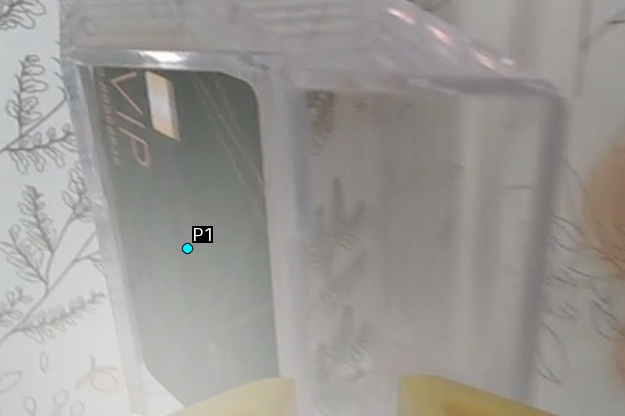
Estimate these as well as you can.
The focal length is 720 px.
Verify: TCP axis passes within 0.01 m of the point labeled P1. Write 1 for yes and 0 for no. 0
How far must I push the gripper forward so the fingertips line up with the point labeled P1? Ignoring sideways offset, the point labeled P1 is ahead of the fingertips along the approach axis by 0.036 m.
